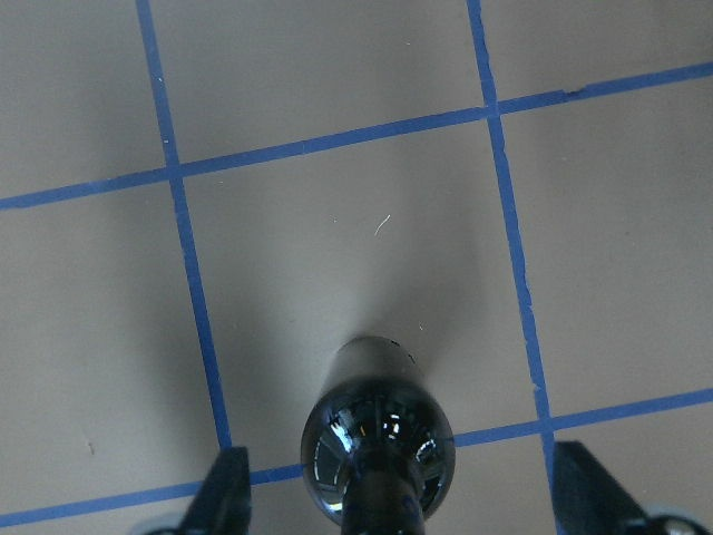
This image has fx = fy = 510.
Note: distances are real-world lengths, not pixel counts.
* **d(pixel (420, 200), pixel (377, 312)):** 0.090m
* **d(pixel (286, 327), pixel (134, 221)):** 0.140m
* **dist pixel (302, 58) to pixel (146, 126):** 0.127m
